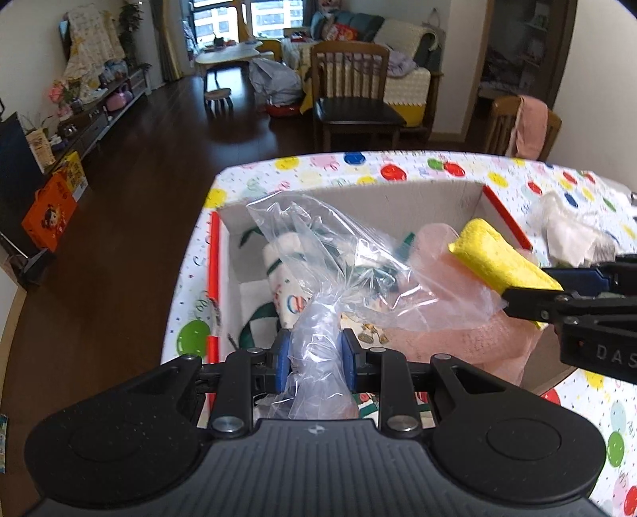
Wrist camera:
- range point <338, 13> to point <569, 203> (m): 3.75
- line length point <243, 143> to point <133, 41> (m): 2.76
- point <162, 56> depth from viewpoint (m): 2.99
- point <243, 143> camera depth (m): 1.95
